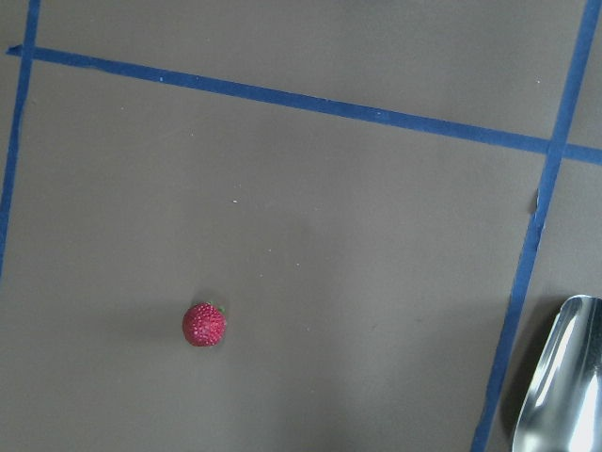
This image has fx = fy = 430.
Where in the image can you see a metal scoop? (Use "None" if it's out of view.) (560, 377)
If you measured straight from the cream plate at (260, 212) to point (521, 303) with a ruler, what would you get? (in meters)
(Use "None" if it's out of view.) None
Point to a strawberry. (Use "None" if it's out of view.) (205, 325)
Estimate how far from the lens point (212, 216) is. (in meters) 0.329 meters.
